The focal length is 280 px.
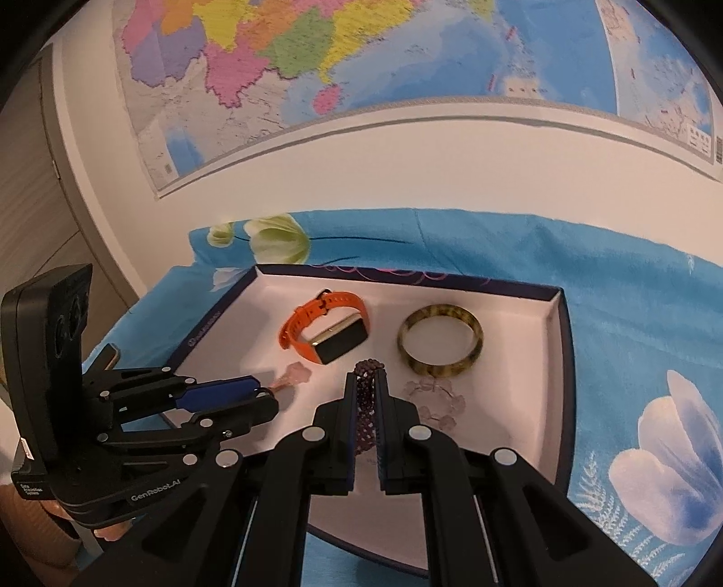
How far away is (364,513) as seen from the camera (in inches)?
4.72

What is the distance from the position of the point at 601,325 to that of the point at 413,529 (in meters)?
0.20

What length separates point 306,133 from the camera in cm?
25.8

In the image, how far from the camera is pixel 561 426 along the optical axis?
11.0 cm

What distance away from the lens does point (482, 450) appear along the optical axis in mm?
131

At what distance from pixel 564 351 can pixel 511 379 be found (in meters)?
0.04

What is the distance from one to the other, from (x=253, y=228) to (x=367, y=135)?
22.2 cm

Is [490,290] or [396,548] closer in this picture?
[396,548]

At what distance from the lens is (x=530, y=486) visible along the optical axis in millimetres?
53

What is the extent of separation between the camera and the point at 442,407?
0.504 ft

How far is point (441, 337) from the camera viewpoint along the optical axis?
194 millimetres

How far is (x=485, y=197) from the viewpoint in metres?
0.23

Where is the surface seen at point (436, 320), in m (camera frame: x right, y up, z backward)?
(0.056, -0.006, -0.207)

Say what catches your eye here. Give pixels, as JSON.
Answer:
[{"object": "map", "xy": [316, 59]}, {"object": "clear pink bead bracelet", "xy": [437, 402]}]

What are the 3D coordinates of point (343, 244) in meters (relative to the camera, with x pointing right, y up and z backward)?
(-0.023, 0.078, -0.313)

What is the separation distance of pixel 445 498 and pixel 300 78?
0.34 m

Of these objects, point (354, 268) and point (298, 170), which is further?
point (298, 170)

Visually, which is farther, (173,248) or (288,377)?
(173,248)
